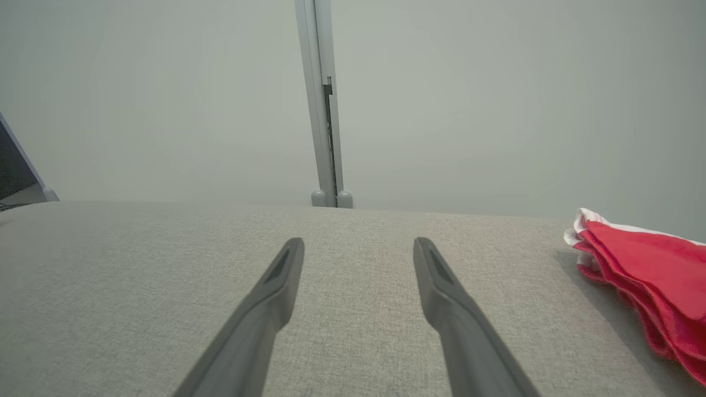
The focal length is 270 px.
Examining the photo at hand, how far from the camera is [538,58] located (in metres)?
0.477

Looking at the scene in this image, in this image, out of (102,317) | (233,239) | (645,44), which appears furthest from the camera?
(645,44)

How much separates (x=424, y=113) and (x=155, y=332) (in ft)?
1.851

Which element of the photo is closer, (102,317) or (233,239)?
(102,317)

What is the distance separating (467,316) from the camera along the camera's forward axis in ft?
0.233

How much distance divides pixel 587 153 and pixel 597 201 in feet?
0.395

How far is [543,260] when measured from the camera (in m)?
0.249

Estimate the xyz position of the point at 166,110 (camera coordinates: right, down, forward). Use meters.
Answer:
(-0.463, -0.274, 0.661)

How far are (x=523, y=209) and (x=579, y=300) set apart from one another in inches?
19.32

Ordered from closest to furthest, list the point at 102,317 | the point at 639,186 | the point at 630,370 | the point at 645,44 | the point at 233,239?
the point at 630,370, the point at 102,317, the point at 233,239, the point at 645,44, the point at 639,186

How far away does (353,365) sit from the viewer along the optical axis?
0.536ft

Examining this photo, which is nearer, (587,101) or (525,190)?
(587,101)

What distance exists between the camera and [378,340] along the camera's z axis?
0.583 feet

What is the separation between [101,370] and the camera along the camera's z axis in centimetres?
16.5

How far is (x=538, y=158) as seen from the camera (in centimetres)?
56.6

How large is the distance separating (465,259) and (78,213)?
531 mm

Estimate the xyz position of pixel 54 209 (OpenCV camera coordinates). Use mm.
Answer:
(-472, -17, 409)

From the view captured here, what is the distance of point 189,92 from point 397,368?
0.735m

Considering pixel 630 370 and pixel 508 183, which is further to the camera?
pixel 508 183

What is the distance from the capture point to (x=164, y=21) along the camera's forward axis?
0.557 meters

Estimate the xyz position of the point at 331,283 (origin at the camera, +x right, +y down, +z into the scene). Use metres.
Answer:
(-0.018, 0.052, 0.225)

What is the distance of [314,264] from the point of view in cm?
24.8

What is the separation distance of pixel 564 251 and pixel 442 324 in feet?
0.842
